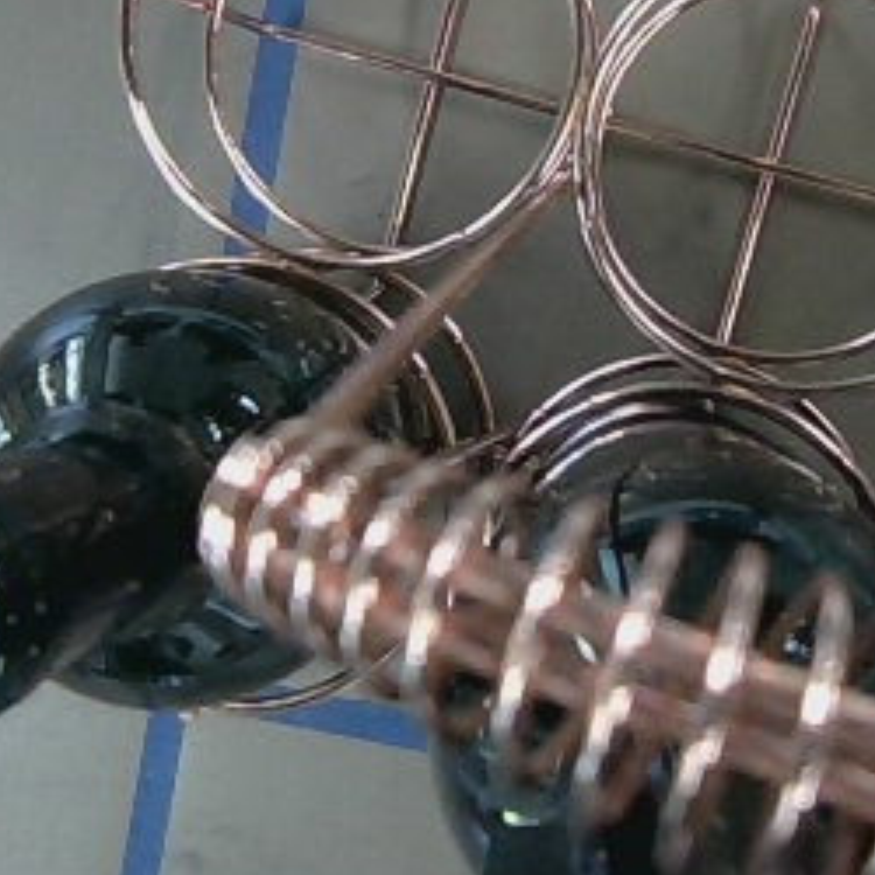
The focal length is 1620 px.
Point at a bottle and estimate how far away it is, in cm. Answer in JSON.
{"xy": [1, 568], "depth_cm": 16.4}
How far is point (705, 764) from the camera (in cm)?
9.1
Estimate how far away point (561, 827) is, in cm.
15.4
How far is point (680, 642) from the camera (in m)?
0.094
